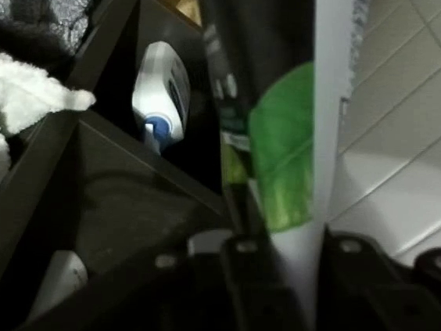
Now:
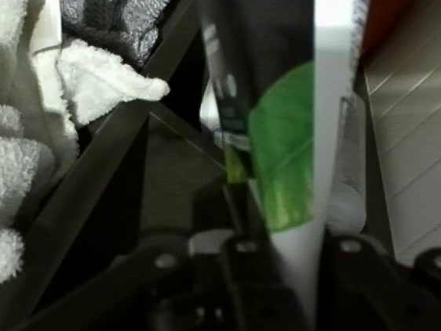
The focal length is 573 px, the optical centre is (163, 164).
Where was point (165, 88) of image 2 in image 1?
[91, 99]
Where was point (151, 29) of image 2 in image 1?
[80, 18]
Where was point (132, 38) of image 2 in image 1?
[62, 29]
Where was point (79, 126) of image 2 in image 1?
[9, 136]
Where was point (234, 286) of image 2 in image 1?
on the gripper
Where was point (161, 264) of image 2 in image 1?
on the gripper
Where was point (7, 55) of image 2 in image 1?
out of view
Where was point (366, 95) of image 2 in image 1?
hidden
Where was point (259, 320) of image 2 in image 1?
on the gripper
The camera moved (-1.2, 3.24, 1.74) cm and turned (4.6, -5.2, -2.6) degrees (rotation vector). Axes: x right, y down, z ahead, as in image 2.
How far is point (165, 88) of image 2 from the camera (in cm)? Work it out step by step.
Same point in image 1: (91, 99)
Lens distortion: small
With the camera's turn undone = (91, 99) rotated by (-4.6, 5.2, 2.6) degrees = (146, 144)
Shift in y = 144 - 88 = 56 px
Pixels from centre = 144 - 164 = -20 px
Depth = (focal length × move down - pixels from centre × move ahead) / shift = (573 × 3.24 - (-20) × 1.74) / 56 = (1856.52 - (-34.8)) / 56 = 1891.32 / 56 = 33.8 cm
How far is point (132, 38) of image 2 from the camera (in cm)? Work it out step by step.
Same point in image 1: (62, 29)
Lens distortion: small
With the camera's turn undone = (62, 29) rotated by (-4.6, 5.2, 2.6) degrees = (121, 75)
Shift in y = 75 - 38 = 37 px
Pixels from centre = 75 - 164 = -89 px
Depth = (focal length × move down - pixels from centre × move ahead) / shift = (573 × 3.24 - (-89) × 1.74) / 37 = (1856.52 - (-154.86)) / 37 = 2011.38 / 37 = 54.4 cm
